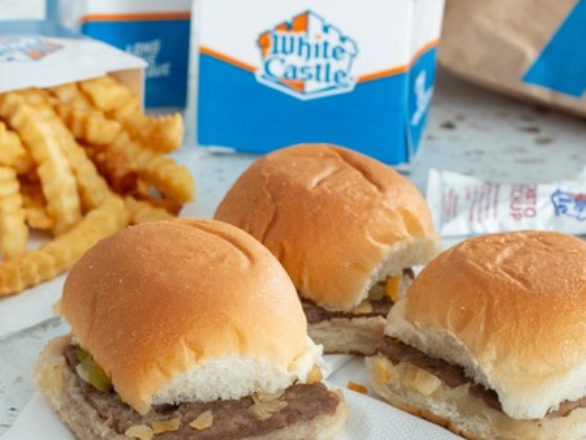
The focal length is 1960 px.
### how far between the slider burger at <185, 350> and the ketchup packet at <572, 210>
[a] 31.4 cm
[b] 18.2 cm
b

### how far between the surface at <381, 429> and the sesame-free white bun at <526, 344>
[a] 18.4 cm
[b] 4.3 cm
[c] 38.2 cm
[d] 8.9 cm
b

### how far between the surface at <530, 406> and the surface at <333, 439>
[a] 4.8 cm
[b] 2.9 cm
a

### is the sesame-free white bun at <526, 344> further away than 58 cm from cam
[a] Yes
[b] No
b

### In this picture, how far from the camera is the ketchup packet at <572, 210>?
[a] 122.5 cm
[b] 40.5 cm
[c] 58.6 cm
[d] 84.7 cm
c

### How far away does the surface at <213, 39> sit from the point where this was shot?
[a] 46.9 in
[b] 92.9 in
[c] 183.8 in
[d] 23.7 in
d

